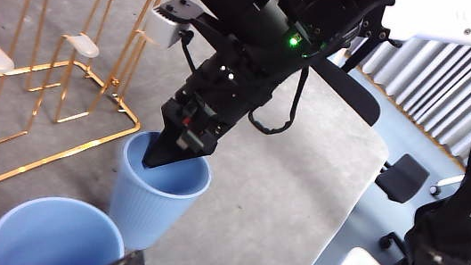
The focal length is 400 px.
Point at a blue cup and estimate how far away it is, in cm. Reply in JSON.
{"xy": [150, 197], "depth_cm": 36.0}
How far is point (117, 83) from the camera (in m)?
0.56
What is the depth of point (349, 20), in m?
0.29
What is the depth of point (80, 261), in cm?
34.3
